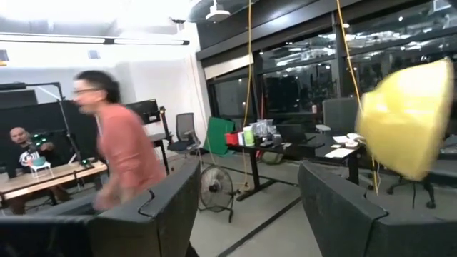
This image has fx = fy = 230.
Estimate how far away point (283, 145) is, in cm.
276.8
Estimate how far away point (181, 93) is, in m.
5.602
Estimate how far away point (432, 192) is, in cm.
274.3
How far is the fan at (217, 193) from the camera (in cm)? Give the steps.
Real size ~ 54.7 cm
Edges: (213, 211), (223, 170)
Size in the image = sqrt((223 - 213)**2 + (211 - 170)**2) = 42 px
Distance = focal length * real size / size in the image = 230 * 54.7 / 42 = 299.5 cm
